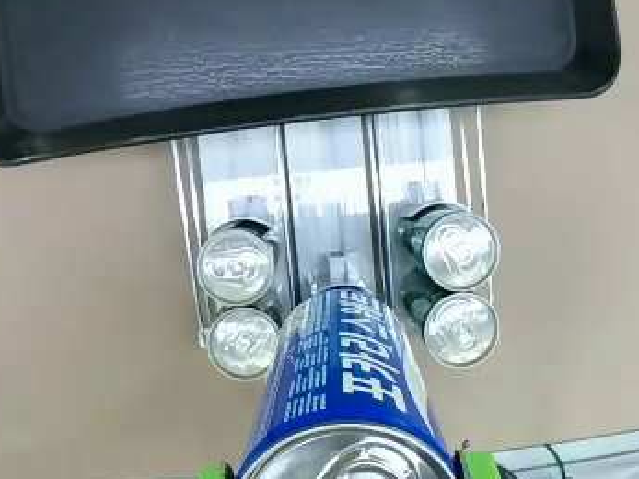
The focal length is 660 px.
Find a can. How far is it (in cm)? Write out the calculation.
Pixel: (450, 240)
Edge pixels: (422, 265), (482, 219)
Span in the image = sqrt((482 - 422)^2 + (265 - 219)^2) = 76 px
Physical span: about 5.0 cm
Depth = focal length * physical span / span in the image = 660 * 5.0 / 76 = 43.4 cm
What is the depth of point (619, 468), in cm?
77.1
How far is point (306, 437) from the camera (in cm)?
14.2
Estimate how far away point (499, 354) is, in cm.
58.6
